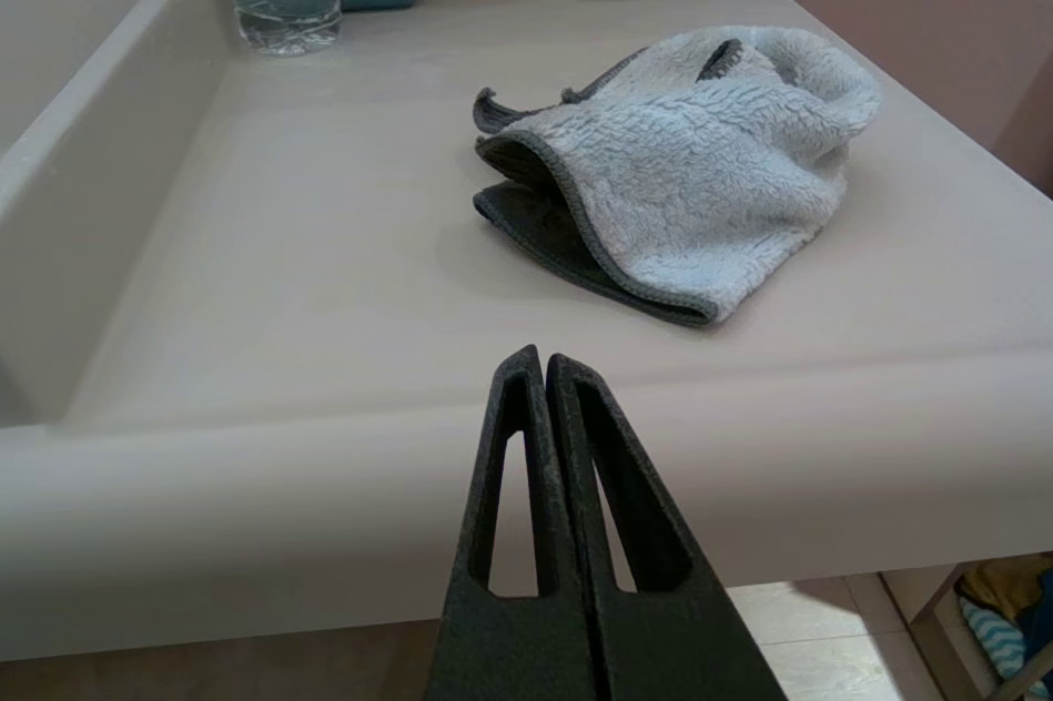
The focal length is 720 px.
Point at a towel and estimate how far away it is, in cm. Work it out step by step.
Location: (676, 173)
Edge pixels: (505, 232), (857, 133)
Span in the image = √((857 - 505)² + (232 - 133)²) = 366 px
Real span ≈ 13.4 cm
Depth = focal length × real span / span in the image = 720 × 13.4 / 366 = 26.4 cm
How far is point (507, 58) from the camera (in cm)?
42.7
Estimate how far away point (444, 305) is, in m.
0.26
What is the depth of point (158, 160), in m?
0.32
